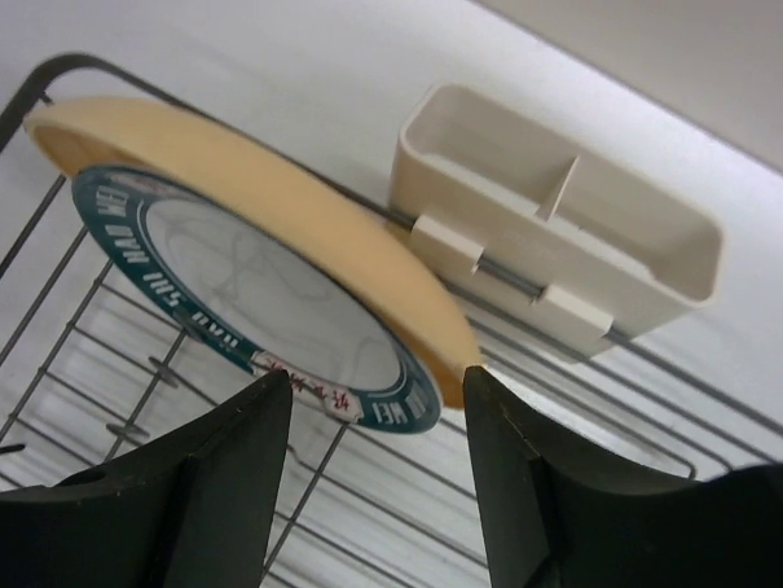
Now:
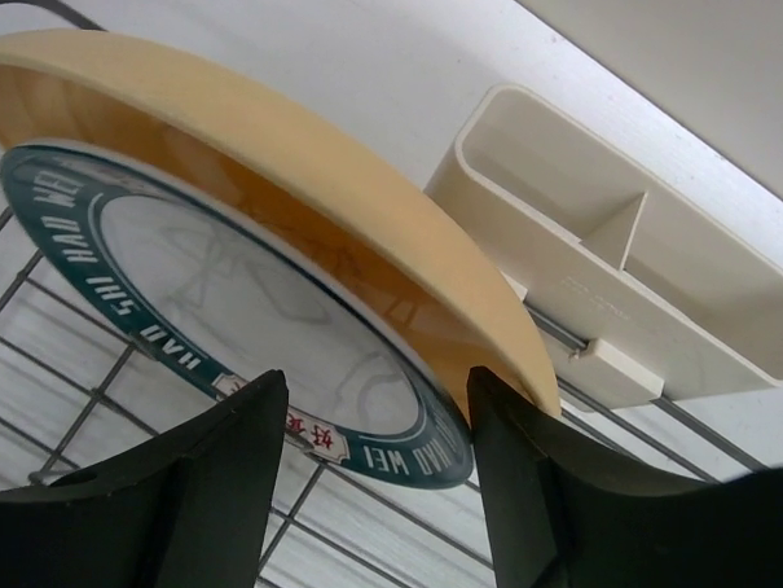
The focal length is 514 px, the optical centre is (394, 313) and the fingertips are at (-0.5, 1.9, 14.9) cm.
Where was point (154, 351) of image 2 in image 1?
[201, 335]
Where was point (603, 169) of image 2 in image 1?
[539, 140]
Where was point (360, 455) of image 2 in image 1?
[371, 412]
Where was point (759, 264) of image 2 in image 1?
[683, 209]
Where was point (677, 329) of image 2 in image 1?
[614, 272]
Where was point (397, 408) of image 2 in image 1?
[388, 365]
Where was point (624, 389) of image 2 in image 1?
[580, 329]
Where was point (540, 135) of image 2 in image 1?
[483, 119]
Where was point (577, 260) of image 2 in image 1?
[527, 225]
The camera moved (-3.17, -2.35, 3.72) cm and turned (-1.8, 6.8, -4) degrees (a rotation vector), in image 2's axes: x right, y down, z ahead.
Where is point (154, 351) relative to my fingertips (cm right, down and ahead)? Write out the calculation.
In image 1: (201, 335)
Lens distortion: small
Corrected for the turn = (201, 335) rotated by (1.8, -6.8, 4) degrees = (127, 303)
Disparity in y = 303 - 351 = -48 px
Pixels from centre = 303 - 313 = -10 px
Depth = (focal length * move down - pixels from centre * move ahead) / disparity = (514 * (-2.35) - (-10) * 3.72) / (-48) = (-1207.9 - (-37.2)) / (-48) = -1170.7 / (-48) = 24.4 cm
Right of the camera = (x - centre x) * depth / focal length = (154 - 394) * 24.4 / 514 = -11.4 cm
Down from the camera = (y - centre y) * depth / focal length = (351 - 313) * 24.4 / 514 = 1.8 cm
From the fingertips = (right, down, depth) - fingertips = (-11.4, 1.8, 24.4) - (-0.5, 1.9, 14.9) = (-10.9, -0.1, 9.5) cm
Is that point where the fingertips would close? no
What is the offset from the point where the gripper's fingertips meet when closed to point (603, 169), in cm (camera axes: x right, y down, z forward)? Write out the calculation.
In image 1: (539, 140)
Lens distortion: small
Corrected for the turn = (539, 140) rotated by (1.8, -6.8, 4) degrees = (488, 135)
Disparity in x = 488 - 603 = -115 px
Pixels from centre = 488 - 394 = 94 px
Depth = (focal length * move right - pixels from centre * move ahead) / disparity = (514 * (-3.17) - 94 * 3.72) / (-115) = (-1629.38 - 349.68) / (-115) = -1979.06 / (-115) = 17.2 cm
Right of the camera = (x - centre x) * depth / focal length = (603 - 394) * 17.2 / 514 = 7.0 cm
Down from the camera = (y - centre y) * depth / focal length = (169 - 313) * 17.2 / 514 = -4.8 cm
From the fingertips = (right, down, depth) - fingertips = (7.0, -4.8, 17.2) - (-0.5, 1.9, 14.9) = (7.5, -6.7, 2.3) cm
Is that point where the fingertips would close? no
